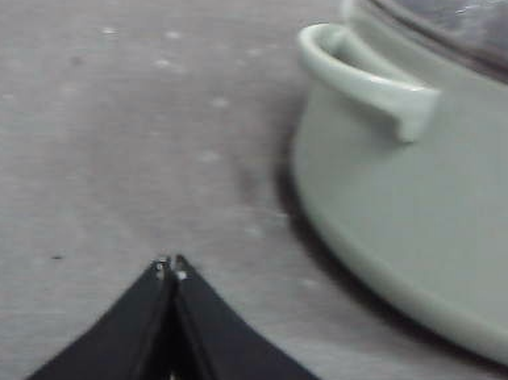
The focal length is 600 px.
You're trying to reach the steamer located at (452, 167). Move left or right? Return JSON.
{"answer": "right"}
How far forward of the tool tip is the steamer located at (452, 167), along the tool axis? Measure in centimetres. Round it. Return JSON.
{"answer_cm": 11}
